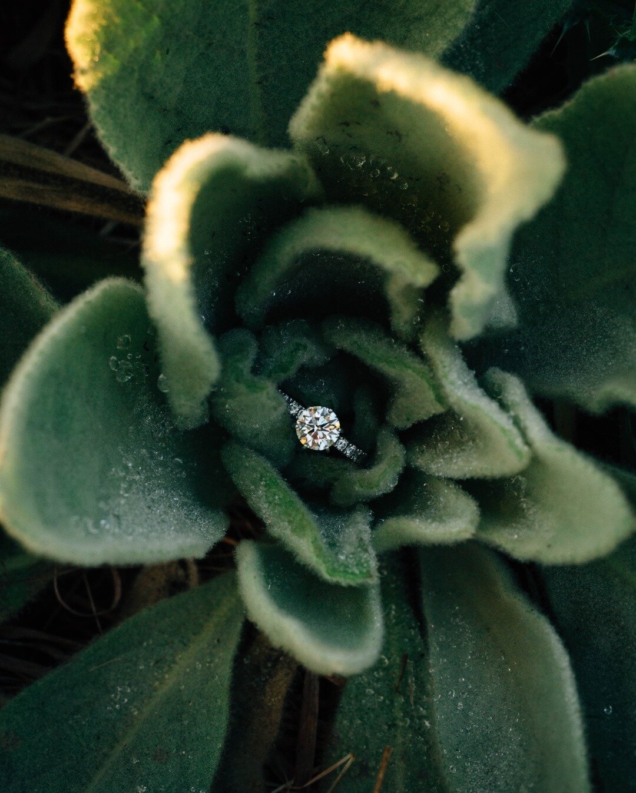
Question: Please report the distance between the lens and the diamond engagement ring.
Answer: about 175 millimeters

